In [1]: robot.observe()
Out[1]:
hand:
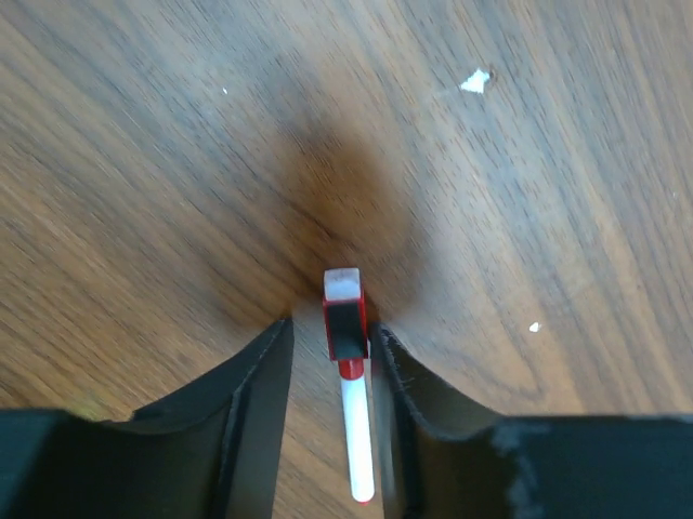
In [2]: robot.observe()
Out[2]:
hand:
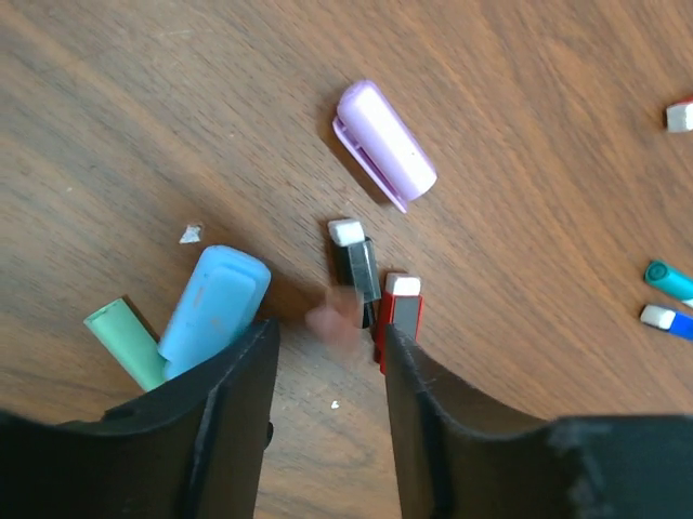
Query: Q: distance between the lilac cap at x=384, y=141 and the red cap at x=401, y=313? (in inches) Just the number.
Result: 2.5
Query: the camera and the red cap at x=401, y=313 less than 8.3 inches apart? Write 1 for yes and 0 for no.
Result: 1
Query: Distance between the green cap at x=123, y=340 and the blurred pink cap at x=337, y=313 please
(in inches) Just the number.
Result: 2.9
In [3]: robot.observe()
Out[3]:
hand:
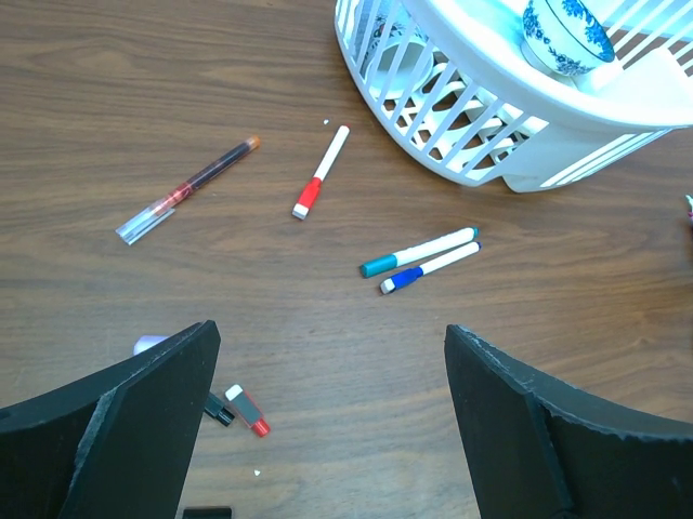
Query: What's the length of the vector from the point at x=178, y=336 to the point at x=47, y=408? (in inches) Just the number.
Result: 2.0
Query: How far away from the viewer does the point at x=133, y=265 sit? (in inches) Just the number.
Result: 12.4
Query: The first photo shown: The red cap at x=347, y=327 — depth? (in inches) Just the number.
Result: 5.3
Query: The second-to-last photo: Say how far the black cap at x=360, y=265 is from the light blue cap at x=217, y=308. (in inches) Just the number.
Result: 2.0
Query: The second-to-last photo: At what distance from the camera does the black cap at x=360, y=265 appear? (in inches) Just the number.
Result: 5.9
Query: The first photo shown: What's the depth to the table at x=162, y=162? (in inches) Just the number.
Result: 4.9
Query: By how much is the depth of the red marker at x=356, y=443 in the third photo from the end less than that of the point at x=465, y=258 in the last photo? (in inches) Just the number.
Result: 9.1
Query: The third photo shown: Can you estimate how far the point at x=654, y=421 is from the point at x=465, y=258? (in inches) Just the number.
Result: 13.3
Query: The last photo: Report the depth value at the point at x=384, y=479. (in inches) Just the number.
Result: 12.2
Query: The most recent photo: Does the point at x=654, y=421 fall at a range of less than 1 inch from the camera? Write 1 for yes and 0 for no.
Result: 0
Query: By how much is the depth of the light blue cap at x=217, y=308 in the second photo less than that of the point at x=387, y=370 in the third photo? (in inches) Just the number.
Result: 8.4
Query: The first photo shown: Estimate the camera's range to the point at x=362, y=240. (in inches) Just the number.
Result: 5.4
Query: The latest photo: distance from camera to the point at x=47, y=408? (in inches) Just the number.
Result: 2.9
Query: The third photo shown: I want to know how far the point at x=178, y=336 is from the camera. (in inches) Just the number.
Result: 4.9
